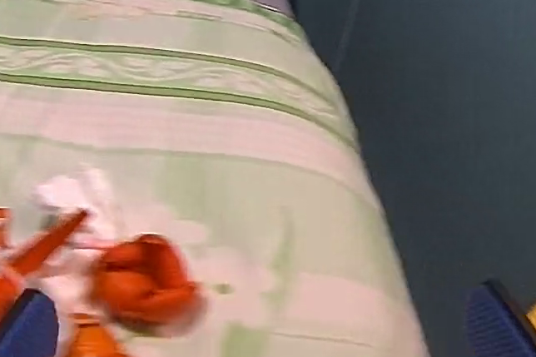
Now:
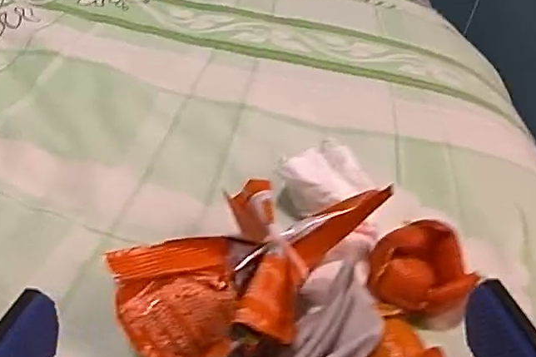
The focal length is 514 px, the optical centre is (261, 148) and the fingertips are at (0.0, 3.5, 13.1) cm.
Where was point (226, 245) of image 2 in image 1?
out of view
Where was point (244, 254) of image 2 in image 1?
out of view
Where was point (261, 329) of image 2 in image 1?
out of view
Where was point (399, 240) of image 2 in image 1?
[111, 256]
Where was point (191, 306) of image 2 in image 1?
out of view
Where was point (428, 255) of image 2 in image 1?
[144, 267]
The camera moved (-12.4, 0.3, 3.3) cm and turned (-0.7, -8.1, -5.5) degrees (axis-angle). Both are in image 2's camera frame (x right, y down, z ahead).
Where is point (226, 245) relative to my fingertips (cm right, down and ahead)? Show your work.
Match in image 1: out of view, so can't triangulate
Estimated depth ≈ 23.4 cm
Right of the camera = (x − centre x) × depth / focal length = (226 − 261) × 23.4 / 514 = -1.6 cm
Down from the camera = (y − centre y) × depth / focal length = (245 − 148) × 23.4 / 514 = 4.4 cm
From the fingertips = (right, down, depth) − fingertips = (-1.6, 4.4, 23.4) − (0.0, 3.5, 13.1) = (-1.6, 0.9, 10.3) cm
If I closed now, would that point be between the fingertips? no
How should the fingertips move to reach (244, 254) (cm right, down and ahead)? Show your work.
Match in image 1: out of view, so can't triangulate
Estimated depth ≈ 23.3 cm
Right of the camera = (x − centre x) × depth / focal length = (244 − 261) × 23.3 / 514 = -0.8 cm
Down from the camera = (y − centre y) × depth / focal length = (254 − 148) × 23.3 / 514 = 4.8 cm
From the fingertips = (right, down, depth) − fingertips = (-0.8, 4.8, 23.3) − (0.0, 3.5, 13.1) = (-0.8, 1.3, 10.2) cm
If I closed now, would that point be between the fingertips? no
